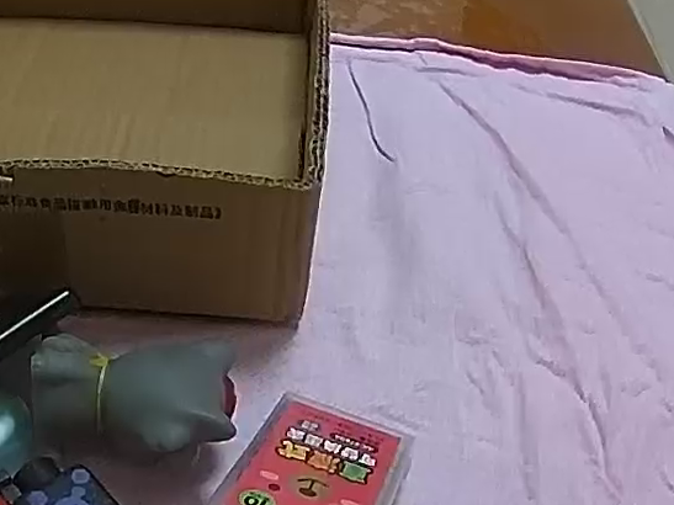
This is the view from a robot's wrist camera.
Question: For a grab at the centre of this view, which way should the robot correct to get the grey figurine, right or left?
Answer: left

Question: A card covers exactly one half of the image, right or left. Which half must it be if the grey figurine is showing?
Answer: right

